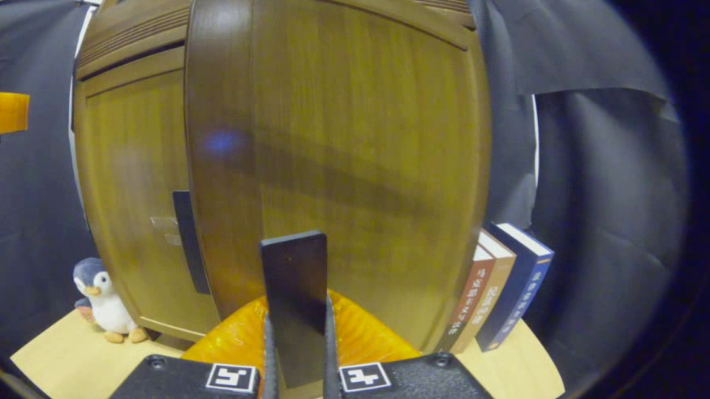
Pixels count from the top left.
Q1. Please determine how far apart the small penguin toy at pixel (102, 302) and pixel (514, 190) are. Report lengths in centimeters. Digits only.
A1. 134.1

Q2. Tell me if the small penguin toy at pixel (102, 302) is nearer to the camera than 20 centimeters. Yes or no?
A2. No

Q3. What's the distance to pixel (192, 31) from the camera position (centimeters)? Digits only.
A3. 9.1

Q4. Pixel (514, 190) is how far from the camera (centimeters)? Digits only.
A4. 93.0

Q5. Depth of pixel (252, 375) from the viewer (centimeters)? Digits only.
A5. 5.9

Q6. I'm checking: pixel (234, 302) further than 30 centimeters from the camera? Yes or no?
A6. No

